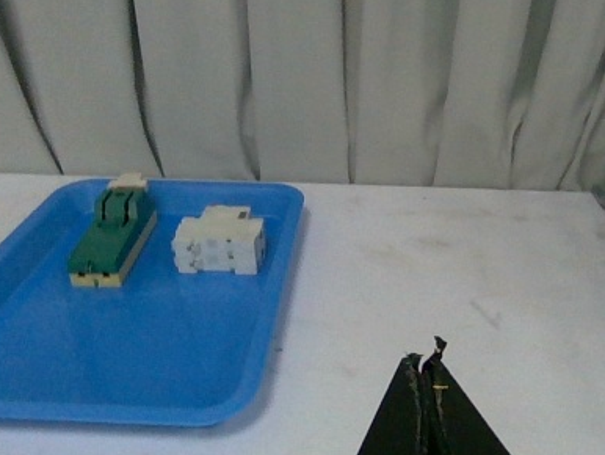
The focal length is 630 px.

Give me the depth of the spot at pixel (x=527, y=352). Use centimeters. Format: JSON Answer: {"value_cm": 47.7}
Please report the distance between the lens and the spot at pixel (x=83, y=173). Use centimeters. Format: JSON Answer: {"value_cm": 76.3}
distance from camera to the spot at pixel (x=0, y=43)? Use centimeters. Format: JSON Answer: {"value_cm": 66.8}
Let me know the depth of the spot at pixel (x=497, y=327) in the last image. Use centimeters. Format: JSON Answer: {"value_cm": 50.5}
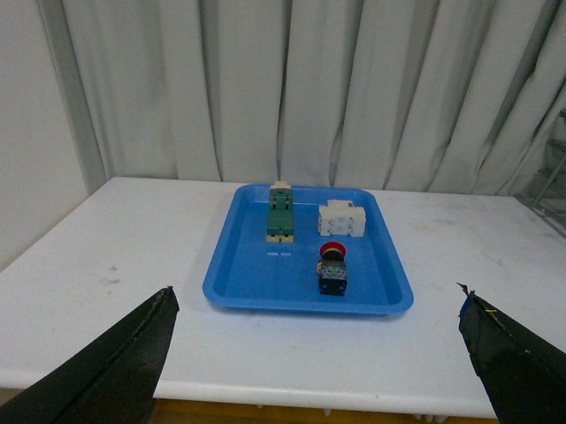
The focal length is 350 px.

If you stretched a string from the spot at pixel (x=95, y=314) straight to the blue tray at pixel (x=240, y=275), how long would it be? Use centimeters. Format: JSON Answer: {"value_cm": 18.6}
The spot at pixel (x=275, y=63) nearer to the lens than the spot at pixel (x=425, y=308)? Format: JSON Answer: {"value": false}
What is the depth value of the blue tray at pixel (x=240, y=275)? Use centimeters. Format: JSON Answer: {"value_cm": 49.7}
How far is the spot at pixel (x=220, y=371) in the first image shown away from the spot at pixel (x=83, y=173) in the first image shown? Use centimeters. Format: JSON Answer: {"value_cm": 39.3}
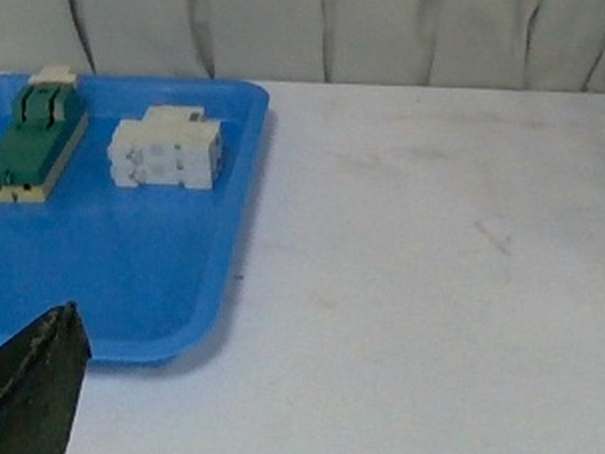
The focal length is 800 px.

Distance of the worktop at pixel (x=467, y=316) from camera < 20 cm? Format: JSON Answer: {"value": false}
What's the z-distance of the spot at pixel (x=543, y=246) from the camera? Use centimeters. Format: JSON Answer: {"value_cm": 54.5}
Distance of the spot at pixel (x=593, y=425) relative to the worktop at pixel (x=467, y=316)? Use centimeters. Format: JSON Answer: {"value_cm": 9.7}
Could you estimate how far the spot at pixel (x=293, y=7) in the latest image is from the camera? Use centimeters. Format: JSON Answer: {"value_cm": 68.3}
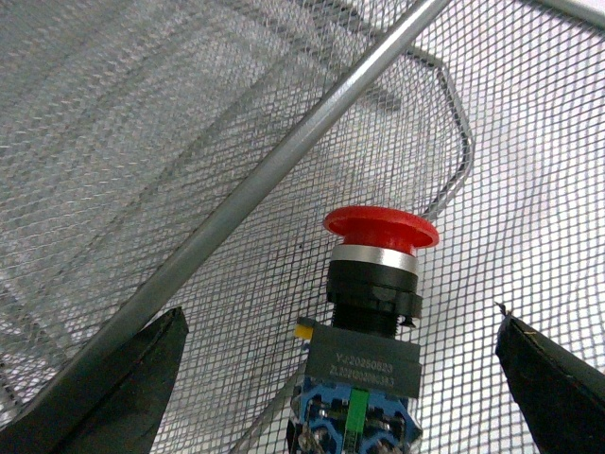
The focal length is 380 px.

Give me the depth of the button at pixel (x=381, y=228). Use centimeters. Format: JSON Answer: {"value_cm": 11.0}
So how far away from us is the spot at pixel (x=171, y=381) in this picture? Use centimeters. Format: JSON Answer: {"value_cm": 9.2}
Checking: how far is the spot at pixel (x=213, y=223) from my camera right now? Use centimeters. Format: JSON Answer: {"value_cm": 9.7}
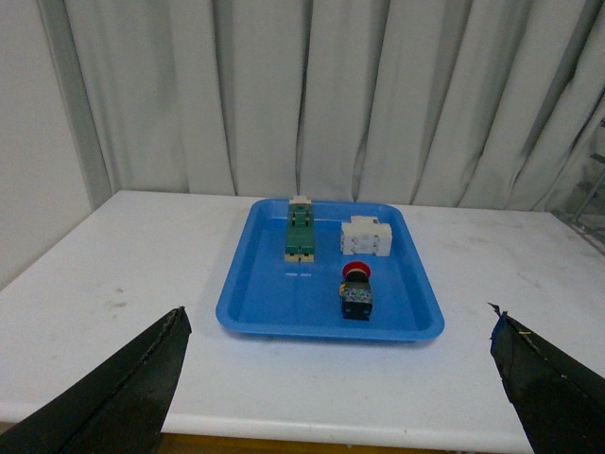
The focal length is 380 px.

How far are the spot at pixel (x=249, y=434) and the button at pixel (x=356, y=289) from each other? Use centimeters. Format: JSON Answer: {"value_cm": 20.2}
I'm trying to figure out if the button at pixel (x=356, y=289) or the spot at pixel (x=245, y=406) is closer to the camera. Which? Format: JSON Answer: {"value": "spot at pixel (x=245, y=406)"}
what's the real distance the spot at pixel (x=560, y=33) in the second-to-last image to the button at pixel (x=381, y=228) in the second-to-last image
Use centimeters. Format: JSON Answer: {"value_cm": 9.6}
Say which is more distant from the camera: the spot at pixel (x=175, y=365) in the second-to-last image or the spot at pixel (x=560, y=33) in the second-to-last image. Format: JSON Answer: {"value": "spot at pixel (x=560, y=33) in the second-to-last image"}
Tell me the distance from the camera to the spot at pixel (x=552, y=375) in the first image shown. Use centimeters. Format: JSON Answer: {"value_cm": 45.5}
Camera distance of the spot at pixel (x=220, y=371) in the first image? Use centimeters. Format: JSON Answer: {"value_cm": 46.9}
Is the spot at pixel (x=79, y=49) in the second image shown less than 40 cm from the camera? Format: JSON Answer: {"value": false}
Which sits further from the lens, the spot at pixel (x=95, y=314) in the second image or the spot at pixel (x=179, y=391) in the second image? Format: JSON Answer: {"value": "spot at pixel (x=95, y=314) in the second image"}
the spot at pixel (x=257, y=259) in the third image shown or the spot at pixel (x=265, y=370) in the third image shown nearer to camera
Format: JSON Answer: {"value": "spot at pixel (x=265, y=370) in the third image shown"}
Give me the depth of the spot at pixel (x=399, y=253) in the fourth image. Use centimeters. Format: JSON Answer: {"value_cm": 10.8}
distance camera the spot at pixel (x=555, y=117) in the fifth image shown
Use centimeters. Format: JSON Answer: {"value_cm": 62.1}
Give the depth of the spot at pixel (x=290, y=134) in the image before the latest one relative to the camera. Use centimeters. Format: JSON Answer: {"value_cm": 10.0}
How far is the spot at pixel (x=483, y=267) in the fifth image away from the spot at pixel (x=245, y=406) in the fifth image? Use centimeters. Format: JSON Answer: {"value_cm": 41.6}
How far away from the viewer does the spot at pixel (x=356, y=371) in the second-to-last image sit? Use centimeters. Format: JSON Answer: {"value_cm": 9.9}
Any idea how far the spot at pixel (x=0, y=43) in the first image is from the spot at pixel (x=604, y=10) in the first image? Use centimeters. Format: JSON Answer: {"value_cm": 60.3}
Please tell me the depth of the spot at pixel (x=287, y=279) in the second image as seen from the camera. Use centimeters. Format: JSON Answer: {"value_cm": 49.3}
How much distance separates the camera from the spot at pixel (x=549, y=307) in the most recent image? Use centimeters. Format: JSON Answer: {"value_cm": 50.3}
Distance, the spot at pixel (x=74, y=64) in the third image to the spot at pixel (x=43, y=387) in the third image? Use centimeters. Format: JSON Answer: {"value_cm": 70.8}
